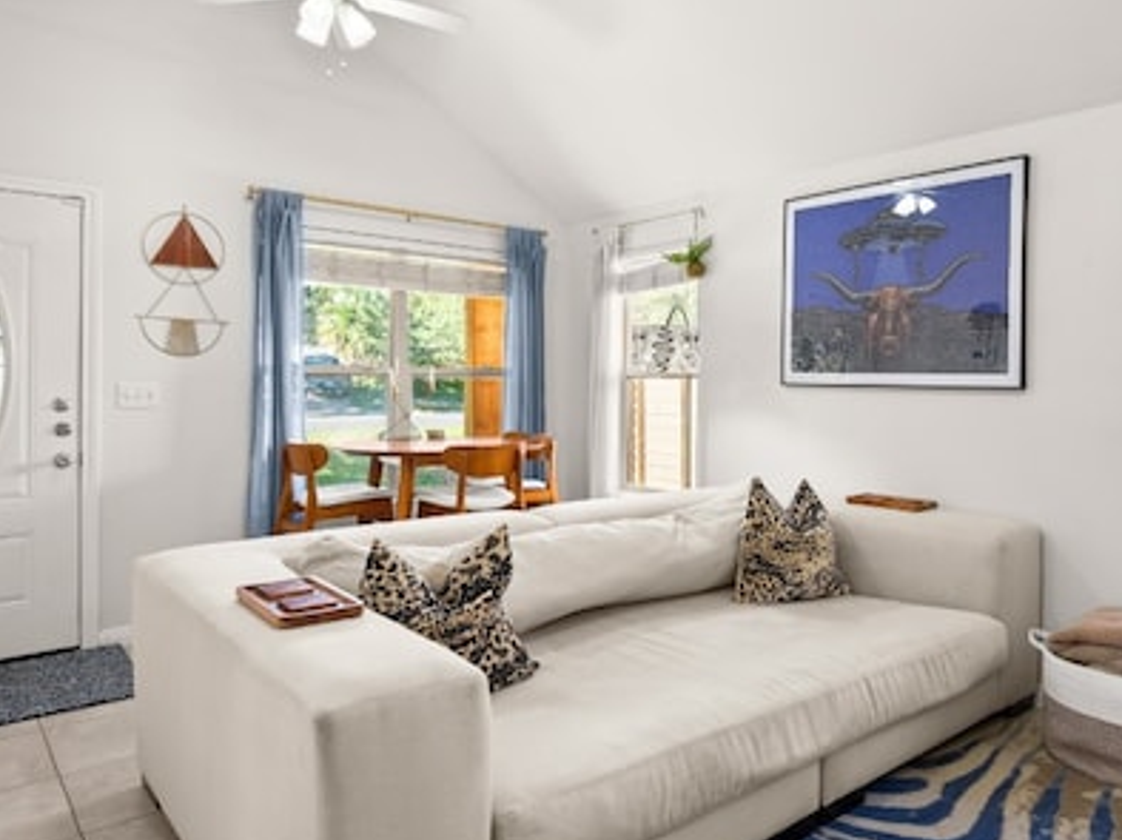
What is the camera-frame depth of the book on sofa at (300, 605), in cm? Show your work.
Edge pixels: (236, 590), (364, 610)
Physical size parallel to the image plane ~ 28.2 cm
Size in pixels = sqrt((364 - 236)**2 + (610 - 590)**2) = 130 px
Focal length ~ 850 px
Distance = focal length * physical size / size in pixels = 850 * 28.2 / 130 = 184.4 cm
